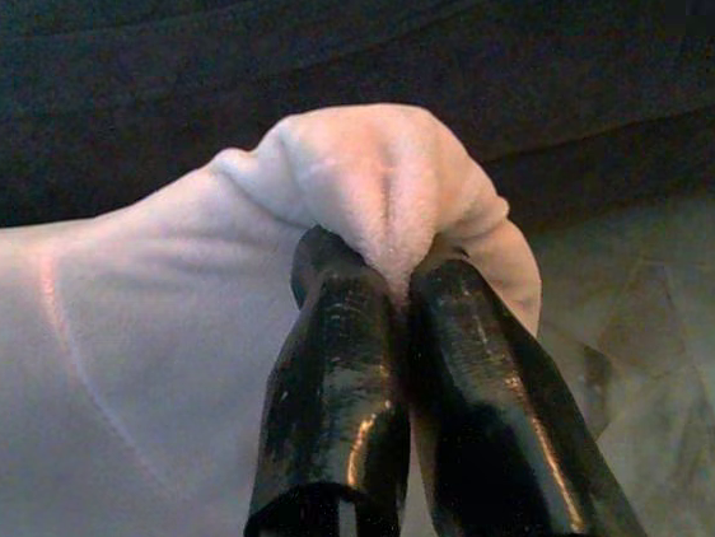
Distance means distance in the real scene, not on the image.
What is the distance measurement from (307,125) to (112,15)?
0.23 metres

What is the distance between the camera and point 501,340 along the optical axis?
6.3 centimetres

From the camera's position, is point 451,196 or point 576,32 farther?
point 576,32

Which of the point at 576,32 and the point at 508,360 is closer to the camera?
the point at 508,360

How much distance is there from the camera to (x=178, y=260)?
0.363 feet

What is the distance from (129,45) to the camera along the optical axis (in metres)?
0.26

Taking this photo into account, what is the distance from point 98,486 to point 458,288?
0.11 meters

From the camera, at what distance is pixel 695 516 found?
1.572 feet

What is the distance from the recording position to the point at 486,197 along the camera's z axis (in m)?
0.10

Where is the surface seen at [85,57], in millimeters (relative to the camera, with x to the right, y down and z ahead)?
(-145, -112, 261)

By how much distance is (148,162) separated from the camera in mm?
300

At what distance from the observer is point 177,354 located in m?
0.12

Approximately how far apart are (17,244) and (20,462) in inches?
2.10

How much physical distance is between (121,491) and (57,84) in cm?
23.5

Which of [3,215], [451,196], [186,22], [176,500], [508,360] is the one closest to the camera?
[508,360]

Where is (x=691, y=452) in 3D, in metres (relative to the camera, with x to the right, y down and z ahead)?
(0.320, 0.176, 0.503)

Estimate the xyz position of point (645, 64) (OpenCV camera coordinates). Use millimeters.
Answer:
(168, -120, 299)

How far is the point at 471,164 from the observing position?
10.3 cm

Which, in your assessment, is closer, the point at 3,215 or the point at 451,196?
the point at 451,196

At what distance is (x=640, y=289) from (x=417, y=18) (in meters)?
0.46

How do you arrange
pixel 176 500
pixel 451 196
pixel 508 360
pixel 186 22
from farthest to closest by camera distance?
pixel 186 22, pixel 176 500, pixel 451 196, pixel 508 360

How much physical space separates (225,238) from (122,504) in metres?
0.07

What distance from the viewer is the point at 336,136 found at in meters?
0.09
